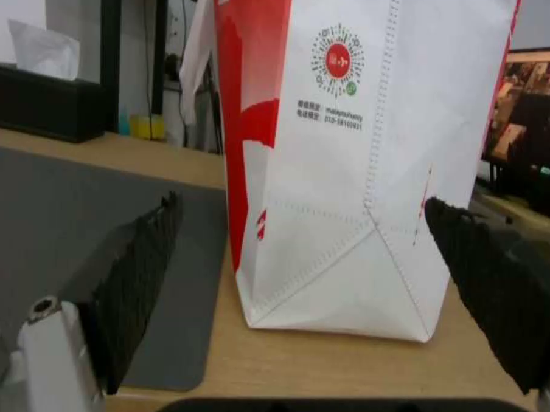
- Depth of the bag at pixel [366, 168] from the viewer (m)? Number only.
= 0.253
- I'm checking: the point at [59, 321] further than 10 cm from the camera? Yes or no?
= no
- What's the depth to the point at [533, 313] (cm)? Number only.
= 7.6
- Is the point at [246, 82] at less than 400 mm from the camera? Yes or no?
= yes
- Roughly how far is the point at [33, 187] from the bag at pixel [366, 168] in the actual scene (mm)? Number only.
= 458
